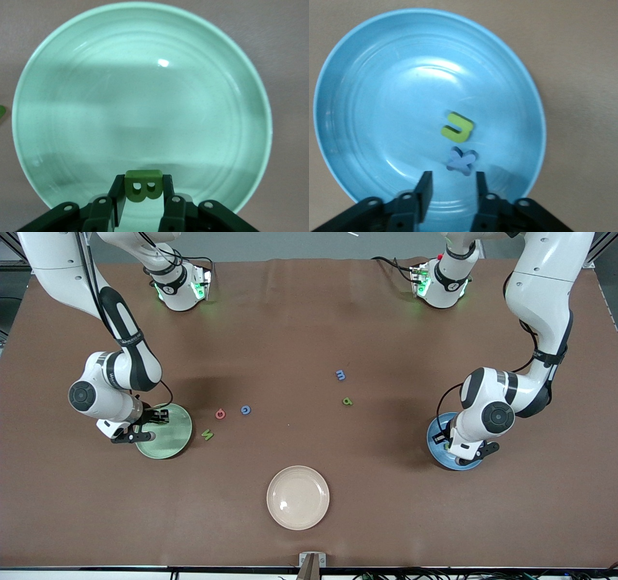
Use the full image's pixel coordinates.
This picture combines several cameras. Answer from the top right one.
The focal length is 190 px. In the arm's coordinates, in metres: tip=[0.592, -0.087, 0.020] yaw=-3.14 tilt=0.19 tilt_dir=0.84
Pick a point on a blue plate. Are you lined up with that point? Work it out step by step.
Blue plate: at (381, 97)
Where the gripper would land: (456, 177)
Offset right in the image: about -0.067 m
Offset up in the image: about 0.079 m
Image right, in the arm's axes = (cos(yaw), sin(yaw)) = (cos(-3.14), sin(-3.14)) = (-1.000, -0.002)
Image up, in the arm's axes = (-sin(yaw), cos(yaw)) = (0.002, -1.000)
Move = offset right * image right + offset up * image up = -0.067 * (-1.000, -0.002) + 0.079 * (0.002, -1.000) = (0.067, -0.079) m
Target = tip + move = (0.592, -0.087) + (0.067, -0.079) = (0.659, -0.166) m
Distance to move = sqrt(0.067^2 + (-0.079)^2) = 0.104 m
Lined up (within 0.02 m)? 0.104 >= 0.02, so no
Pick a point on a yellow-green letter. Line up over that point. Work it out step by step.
Yellow-green letter: at (464, 128)
Where the gripper would land: (456, 177)
Offset right in the image: about 0.009 m
Offset up in the image: about 0.052 m
Image right, in the arm's axes = (cos(yaw), sin(yaw)) = (cos(-3.14), sin(-3.14)) = (-1.000, -0.002)
Image up, in the arm's axes = (-sin(yaw), cos(yaw)) = (0.002, -1.000)
Move = offset right * image right + offset up * image up = 0.009 * (-1.000, -0.002) + 0.052 * (0.002, -1.000) = (-0.009, -0.052) m
Target = tip + move = (0.592, -0.087) + (-0.009, -0.052) = (0.583, -0.139) m
Distance to move = sqrt((-0.009)^2 + (-0.052)^2) = 0.053 m
Already lined up (within 0.02 m)? 0.053 >= 0.02, so no
